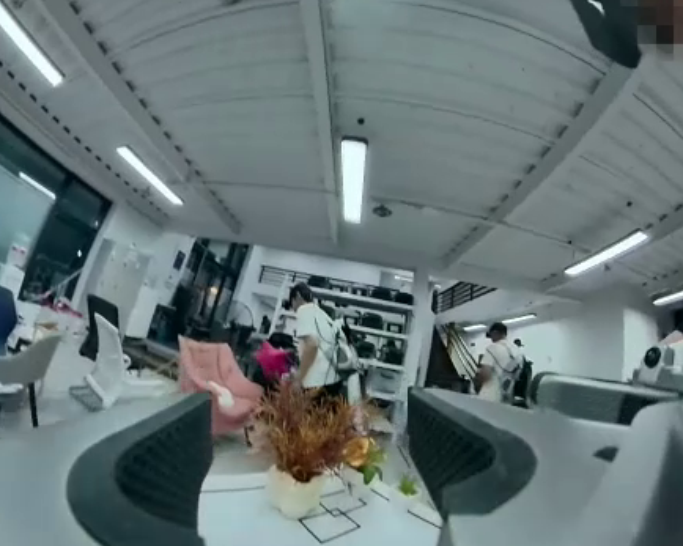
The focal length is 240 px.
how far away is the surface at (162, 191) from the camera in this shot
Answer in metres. 2.448 metres
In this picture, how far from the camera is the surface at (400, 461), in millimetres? 2134 millimetres
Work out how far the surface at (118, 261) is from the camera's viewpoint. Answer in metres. 2.810 metres
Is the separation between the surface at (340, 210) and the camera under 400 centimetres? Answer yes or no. yes
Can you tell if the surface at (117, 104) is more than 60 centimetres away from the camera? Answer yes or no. yes
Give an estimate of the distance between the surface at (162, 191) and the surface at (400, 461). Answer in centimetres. 426.6 centimetres
